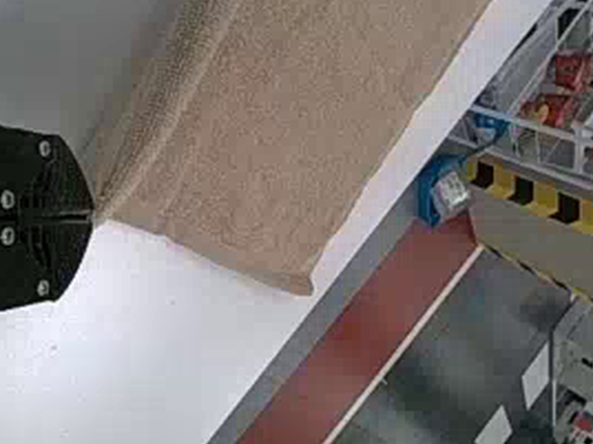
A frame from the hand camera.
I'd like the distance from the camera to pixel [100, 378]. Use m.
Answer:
0.33 metres
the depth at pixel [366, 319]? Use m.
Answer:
2.46 metres
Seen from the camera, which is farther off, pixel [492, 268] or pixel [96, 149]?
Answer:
pixel [492, 268]
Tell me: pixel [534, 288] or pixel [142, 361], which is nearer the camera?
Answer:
pixel [142, 361]
